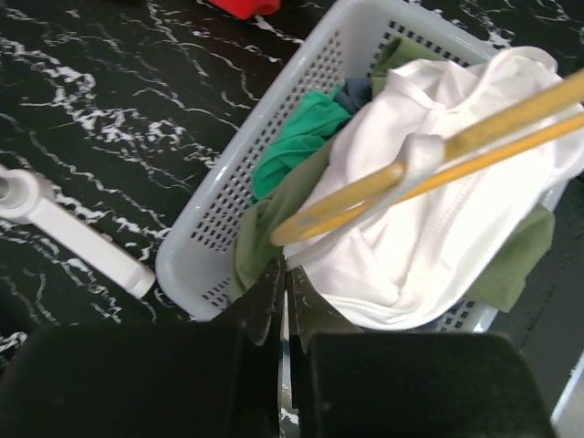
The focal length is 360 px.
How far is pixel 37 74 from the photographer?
1.449ft

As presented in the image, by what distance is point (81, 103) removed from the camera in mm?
436

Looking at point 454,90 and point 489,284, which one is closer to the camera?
point 454,90

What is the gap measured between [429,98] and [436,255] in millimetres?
108

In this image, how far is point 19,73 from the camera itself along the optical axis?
442 millimetres

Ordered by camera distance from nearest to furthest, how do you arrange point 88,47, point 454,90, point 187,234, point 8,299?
point 454,90 → point 187,234 → point 8,299 → point 88,47

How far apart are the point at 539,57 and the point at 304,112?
0.188 meters

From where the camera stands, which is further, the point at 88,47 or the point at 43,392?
the point at 88,47

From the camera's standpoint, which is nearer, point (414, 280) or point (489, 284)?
point (414, 280)

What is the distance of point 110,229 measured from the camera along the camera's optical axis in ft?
1.350

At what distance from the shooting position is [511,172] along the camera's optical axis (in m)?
0.212

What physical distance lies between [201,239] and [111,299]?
0.152 m

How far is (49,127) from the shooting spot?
1.413 ft

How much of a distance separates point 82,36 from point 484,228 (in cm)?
51.3

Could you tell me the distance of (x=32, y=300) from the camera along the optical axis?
399 millimetres

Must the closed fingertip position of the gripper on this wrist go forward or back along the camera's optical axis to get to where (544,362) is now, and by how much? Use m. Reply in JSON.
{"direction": "back", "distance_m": 0.117}

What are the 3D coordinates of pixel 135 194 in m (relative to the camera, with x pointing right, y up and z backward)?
(-0.186, 0.032, -0.418)

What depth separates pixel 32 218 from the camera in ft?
1.283

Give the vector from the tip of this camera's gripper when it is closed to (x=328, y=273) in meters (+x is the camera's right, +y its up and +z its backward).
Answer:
(0.024, -0.013, -0.074)

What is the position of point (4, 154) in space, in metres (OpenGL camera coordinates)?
(-0.350, 0.082, -0.425)

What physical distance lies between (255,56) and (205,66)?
2.48 inches

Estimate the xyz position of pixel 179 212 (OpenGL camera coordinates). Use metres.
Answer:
(-0.133, 0.012, -0.415)

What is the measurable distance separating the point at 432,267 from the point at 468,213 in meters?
0.040

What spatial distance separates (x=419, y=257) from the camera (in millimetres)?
223

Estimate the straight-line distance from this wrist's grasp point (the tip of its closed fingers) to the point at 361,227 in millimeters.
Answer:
87

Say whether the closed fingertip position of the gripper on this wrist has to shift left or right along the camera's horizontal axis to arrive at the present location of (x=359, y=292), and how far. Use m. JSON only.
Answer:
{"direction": "right", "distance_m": 0.043}

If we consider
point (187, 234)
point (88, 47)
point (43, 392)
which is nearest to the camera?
point (43, 392)
